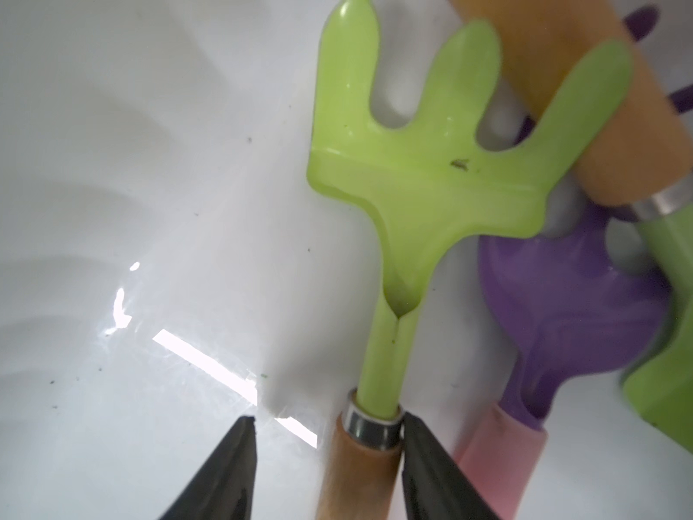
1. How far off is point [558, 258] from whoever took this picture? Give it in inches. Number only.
4.0
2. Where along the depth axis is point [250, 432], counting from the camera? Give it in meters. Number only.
0.088
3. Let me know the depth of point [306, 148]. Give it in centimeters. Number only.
9.0
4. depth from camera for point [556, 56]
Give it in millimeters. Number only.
73
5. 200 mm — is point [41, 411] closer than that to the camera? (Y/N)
Y
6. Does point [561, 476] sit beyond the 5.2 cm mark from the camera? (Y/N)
Y
